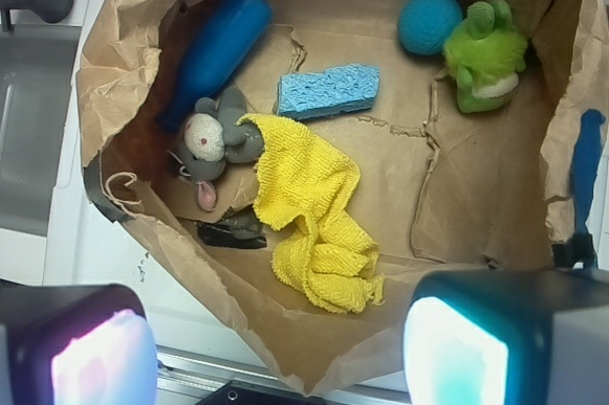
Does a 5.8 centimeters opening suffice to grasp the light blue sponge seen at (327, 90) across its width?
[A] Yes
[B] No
[A]
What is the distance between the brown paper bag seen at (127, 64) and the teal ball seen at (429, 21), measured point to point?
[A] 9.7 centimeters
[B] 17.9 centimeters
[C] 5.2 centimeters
[B]
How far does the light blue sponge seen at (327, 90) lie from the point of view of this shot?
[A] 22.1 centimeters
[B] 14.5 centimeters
[A]
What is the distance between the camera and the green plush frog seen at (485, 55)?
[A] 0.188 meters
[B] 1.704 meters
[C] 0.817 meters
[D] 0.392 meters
[A]
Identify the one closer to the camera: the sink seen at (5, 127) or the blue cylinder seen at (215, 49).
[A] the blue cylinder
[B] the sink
[A]
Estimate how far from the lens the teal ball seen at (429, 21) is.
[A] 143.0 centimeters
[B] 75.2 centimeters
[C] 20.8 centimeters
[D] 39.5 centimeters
[C]
